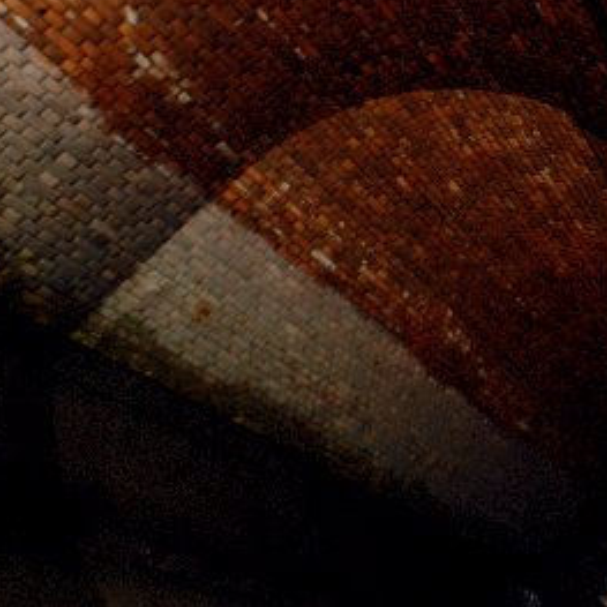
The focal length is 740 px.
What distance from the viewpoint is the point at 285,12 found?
18.5ft

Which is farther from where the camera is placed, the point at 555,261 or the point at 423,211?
the point at 555,261

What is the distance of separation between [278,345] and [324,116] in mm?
2493

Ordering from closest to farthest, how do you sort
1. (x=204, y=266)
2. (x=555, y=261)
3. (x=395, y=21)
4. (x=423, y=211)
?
(x=395, y=21)
(x=204, y=266)
(x=423, y=211)
(x=555, y=261)

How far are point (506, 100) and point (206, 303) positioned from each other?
330cm

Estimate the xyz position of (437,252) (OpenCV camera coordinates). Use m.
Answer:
(1.50, -0.58, 8.09)

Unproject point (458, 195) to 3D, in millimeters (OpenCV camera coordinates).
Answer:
(1606, -1126, 7435)

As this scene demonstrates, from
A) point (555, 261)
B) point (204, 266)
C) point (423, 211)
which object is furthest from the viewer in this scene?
point (555, 261)

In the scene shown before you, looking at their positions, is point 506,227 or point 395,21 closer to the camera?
point 395,21

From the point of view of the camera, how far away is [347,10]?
560 cm

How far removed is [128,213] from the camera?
637 centimetres

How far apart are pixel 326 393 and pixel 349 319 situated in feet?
3.03

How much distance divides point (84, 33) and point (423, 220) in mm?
3762

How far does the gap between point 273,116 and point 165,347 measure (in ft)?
7.66

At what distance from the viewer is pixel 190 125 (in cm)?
616

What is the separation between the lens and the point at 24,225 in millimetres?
6053

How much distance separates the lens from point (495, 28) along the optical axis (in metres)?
5.28

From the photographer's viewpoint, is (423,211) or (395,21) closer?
(395,21)

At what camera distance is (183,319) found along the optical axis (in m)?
7.17

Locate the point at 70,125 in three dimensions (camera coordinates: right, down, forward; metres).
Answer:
(-1.69, -1.36, 5.78)

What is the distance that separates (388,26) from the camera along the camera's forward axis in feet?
18.6

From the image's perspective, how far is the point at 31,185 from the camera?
591cm

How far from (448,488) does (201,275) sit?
18.0ft
